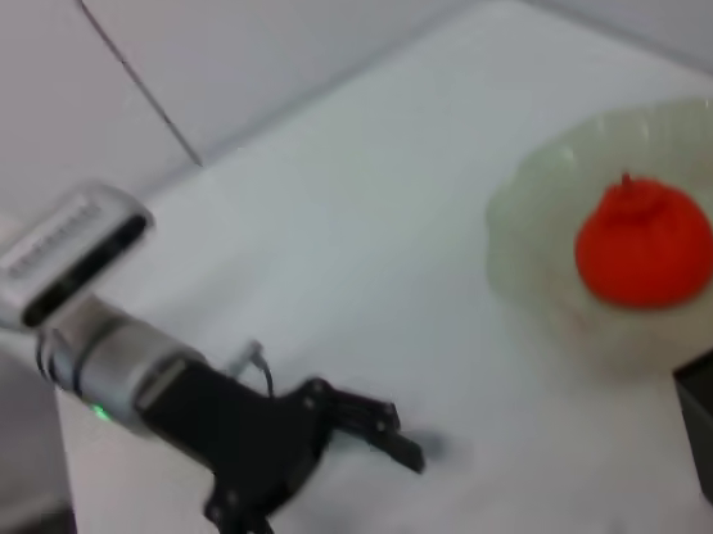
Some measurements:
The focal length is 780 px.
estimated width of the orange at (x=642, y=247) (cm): 8.2
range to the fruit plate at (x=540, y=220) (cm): 54.6
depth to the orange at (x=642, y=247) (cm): 47.1
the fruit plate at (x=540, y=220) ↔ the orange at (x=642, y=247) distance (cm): 9.2
